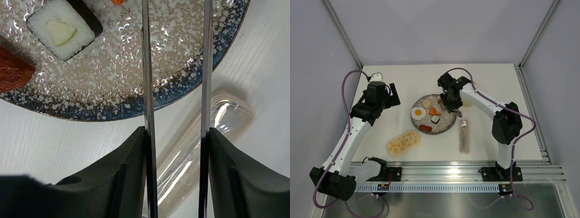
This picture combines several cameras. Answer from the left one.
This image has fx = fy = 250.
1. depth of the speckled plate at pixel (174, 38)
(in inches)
Approximately 8.6in.
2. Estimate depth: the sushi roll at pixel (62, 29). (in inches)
Approximately 7.4in.
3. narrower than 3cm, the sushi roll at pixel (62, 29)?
No.
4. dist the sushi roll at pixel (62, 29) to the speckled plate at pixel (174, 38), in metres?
Approximately 0.090m.
